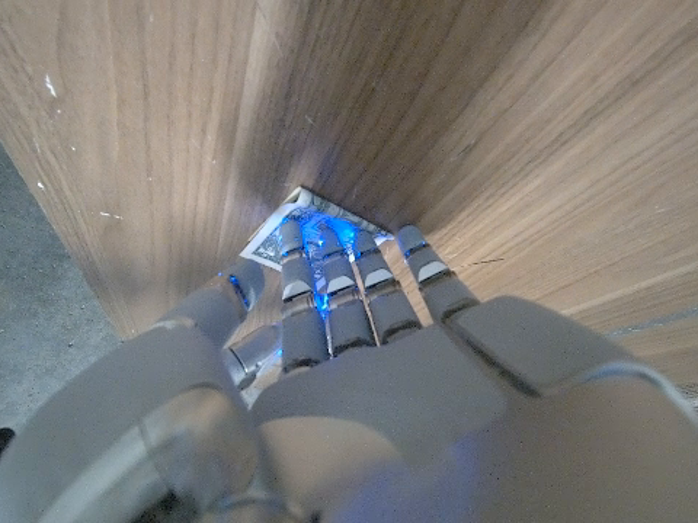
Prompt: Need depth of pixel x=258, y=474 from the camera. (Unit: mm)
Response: about 53 mm

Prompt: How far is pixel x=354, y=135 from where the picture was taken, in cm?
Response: about 14.1 cm

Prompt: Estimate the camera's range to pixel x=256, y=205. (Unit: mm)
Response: about 181 mm

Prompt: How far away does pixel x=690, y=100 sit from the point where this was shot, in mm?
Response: about 125 mm

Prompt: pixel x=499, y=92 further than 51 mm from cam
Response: yes

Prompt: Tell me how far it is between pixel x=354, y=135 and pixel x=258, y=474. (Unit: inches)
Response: about 4.8 in

